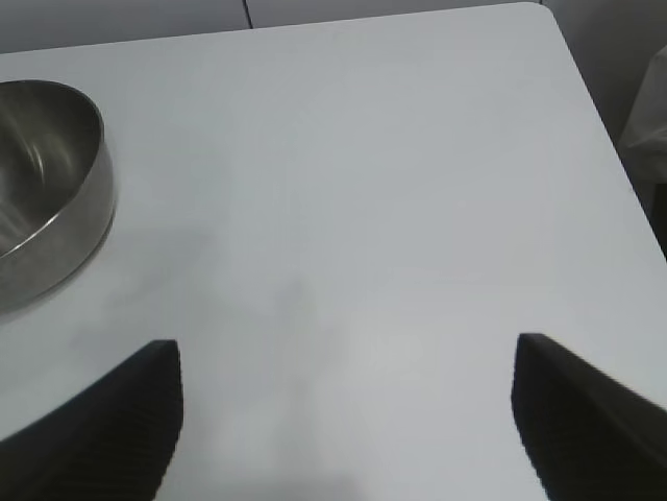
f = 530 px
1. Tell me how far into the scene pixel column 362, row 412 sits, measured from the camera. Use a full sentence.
Pixel column 362, row 412 is at a depth of 33.4cm.
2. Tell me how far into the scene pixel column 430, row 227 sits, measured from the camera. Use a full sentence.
Pixel column 430, row 227 is at a depth of 42.8cm.
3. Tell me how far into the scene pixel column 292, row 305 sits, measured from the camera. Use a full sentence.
Pixel column 292, row 305 is at a depth of 38.8cm.
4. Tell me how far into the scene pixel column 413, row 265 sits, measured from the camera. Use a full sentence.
Pixel column 413, row 265 is at a depth of 40.4cm.
